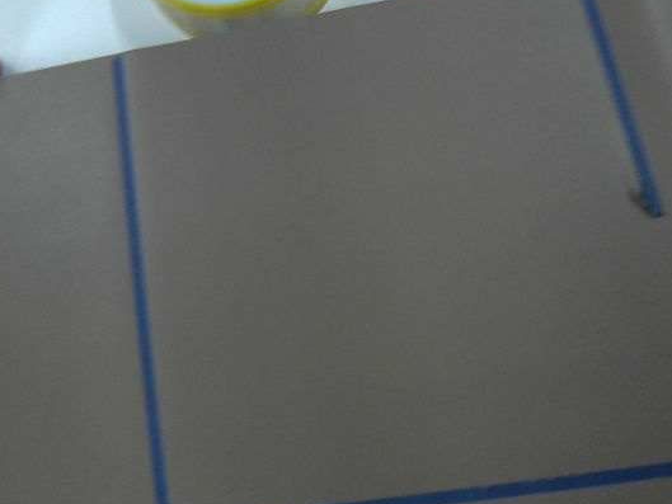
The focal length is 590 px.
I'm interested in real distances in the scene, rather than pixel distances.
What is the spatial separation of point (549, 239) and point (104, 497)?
14.83 inches

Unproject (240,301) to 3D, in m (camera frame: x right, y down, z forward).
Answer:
(-0.072, 0.038, 0.448)

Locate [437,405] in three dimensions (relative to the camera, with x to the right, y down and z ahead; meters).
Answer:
(0.072, 0.109, 0.418)

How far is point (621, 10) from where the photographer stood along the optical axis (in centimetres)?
45.6

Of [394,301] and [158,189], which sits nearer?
[394,301]

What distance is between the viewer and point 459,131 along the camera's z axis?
453 mm

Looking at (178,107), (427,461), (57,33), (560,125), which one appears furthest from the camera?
(57,33)

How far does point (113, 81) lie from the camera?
49.2 cm

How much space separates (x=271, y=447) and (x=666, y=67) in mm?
407

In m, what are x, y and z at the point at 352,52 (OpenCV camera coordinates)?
(0.013, -0.159, 0.474)

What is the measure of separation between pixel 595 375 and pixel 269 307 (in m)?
0.24

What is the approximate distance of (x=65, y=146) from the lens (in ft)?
1.59

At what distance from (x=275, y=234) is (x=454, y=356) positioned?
161 mm

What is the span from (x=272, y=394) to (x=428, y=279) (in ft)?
0.47

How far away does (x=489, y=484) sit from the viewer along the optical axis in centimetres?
40.3

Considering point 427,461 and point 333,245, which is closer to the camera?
point 427,461

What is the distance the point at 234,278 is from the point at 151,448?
13.9 cm

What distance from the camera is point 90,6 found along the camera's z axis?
21.14 inches

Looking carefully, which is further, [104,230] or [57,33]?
[57,33]

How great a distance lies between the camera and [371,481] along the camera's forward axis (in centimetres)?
41.4

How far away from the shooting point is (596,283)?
0.42 m

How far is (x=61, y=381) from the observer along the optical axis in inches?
17.86

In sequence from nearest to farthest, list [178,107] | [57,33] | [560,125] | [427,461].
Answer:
[427,461] → [560,125] → [178,107] → [57,33]
